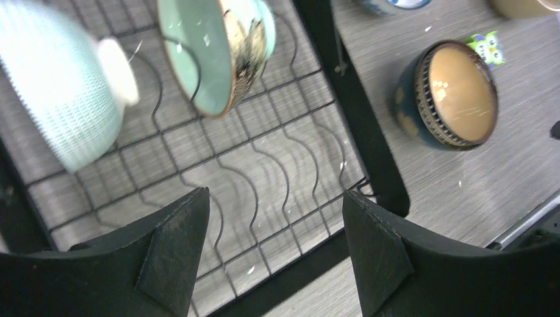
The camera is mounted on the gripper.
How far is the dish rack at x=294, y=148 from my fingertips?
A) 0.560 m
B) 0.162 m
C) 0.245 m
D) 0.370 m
B) 0.162 m
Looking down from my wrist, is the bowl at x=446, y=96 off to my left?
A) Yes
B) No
B) No
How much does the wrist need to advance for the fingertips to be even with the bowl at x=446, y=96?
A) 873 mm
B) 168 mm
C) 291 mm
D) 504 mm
B) 168 mm
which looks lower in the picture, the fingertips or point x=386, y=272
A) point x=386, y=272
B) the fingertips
A) point x=386, y=272
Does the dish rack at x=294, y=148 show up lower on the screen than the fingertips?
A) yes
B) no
B) no
